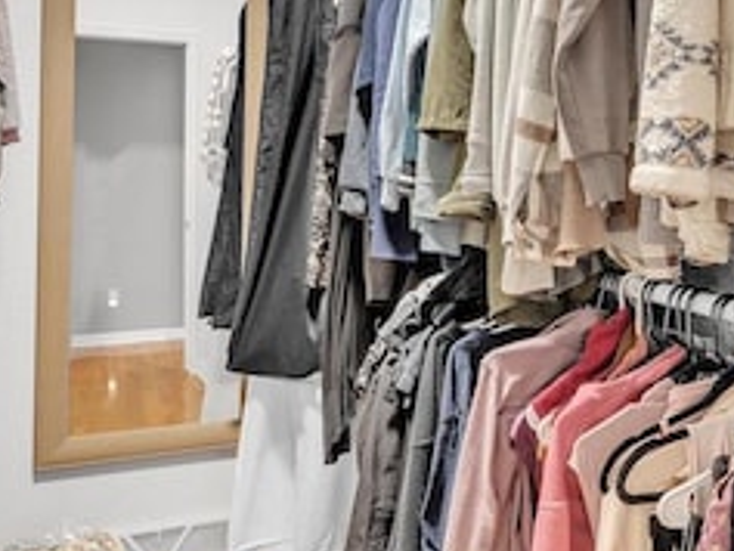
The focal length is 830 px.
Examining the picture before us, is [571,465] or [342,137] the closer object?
[571,465]

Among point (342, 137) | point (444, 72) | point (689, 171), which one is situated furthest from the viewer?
point (342, 137)

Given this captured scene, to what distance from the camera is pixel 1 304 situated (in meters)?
2.37

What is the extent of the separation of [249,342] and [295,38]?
2.46 ft

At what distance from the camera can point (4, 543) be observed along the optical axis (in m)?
2.42

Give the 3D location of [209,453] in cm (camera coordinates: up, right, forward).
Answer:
(-49, -43, 260)

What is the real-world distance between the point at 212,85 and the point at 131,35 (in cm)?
26

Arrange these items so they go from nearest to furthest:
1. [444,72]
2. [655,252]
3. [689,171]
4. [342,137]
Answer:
1. [689,171]
2. [655,252]
3. [444,72]
4. [342,137]

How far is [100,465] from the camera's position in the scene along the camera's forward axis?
2.49 meters

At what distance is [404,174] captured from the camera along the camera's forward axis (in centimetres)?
137

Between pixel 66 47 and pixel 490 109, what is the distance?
5.20 feet

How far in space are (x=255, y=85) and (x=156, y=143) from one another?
34 cm

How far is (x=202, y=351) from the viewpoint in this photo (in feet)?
8.47

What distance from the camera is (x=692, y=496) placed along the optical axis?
83 cm

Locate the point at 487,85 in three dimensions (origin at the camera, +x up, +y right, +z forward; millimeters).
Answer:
(270, 173, 1125)

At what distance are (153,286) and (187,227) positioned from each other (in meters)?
0.19

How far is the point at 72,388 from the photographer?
247 centimetres

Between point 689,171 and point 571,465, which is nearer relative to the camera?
point 689,171

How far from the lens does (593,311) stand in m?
1.25

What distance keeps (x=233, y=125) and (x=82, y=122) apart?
0.41 m

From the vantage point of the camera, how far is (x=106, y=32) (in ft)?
7.82

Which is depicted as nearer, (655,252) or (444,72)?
(655,252)

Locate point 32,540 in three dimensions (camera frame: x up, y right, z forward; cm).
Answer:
(-65, -83, 241)
